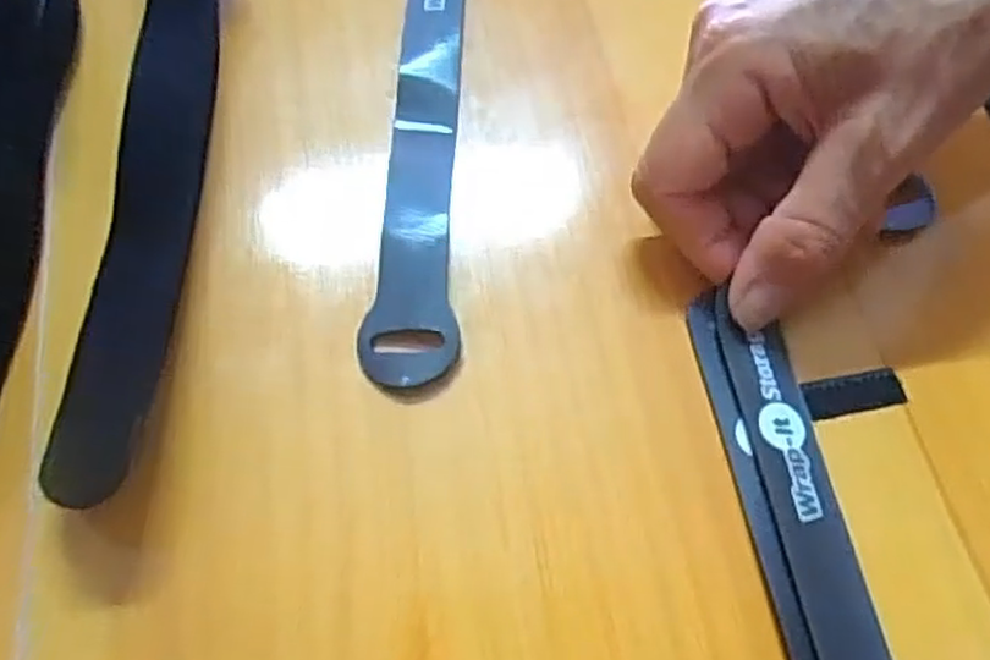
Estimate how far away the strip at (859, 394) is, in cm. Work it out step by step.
Opposite edges: (806, 403), (902, 384)
Actual size: about 2.7 cm
Apparent size = sqrt((902 - 806)^2 + (403 - 384)^2) = 98 px
Focal length: about 860 px
Distance from the camera = focal length * actual size / apparent size = 860 * 2.7 / 98 = 23.7 cm
